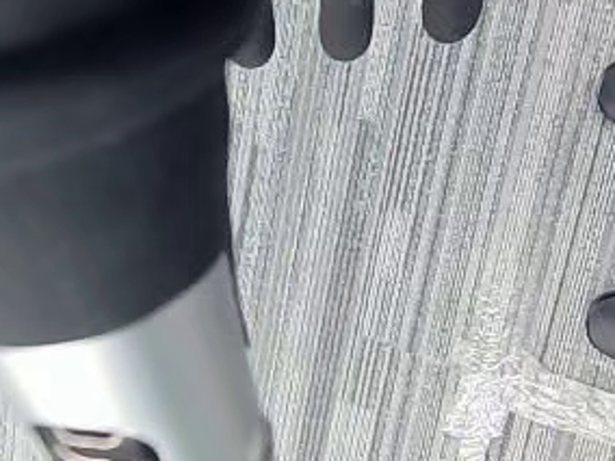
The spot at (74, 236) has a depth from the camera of 4.5 centimetres.
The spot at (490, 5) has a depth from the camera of 59.8 centimetres.
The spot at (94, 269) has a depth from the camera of 4.7 centimetres.
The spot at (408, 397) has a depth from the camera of 68.7 centimetres.
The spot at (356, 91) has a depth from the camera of 65.8 centimetres.
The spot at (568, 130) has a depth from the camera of 59.2 centimetres.
